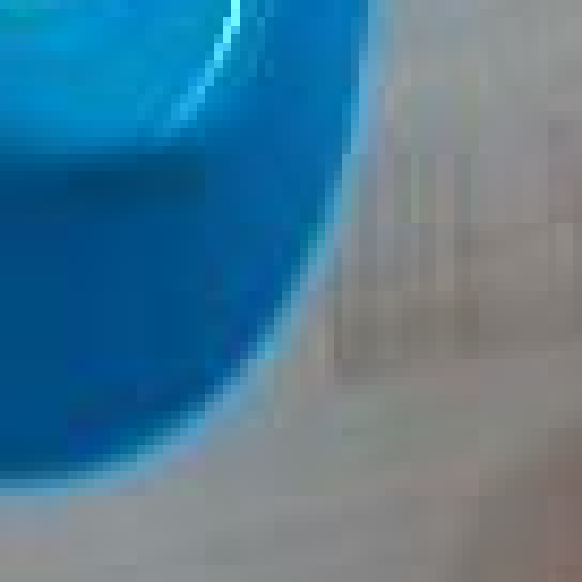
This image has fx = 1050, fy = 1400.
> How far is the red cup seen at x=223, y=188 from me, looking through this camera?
I don't see the red cup anywhere in the frame.
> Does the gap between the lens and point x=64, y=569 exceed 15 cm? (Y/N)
Y.
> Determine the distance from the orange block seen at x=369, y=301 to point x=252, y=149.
I can't tell, because I don't see any orange block.
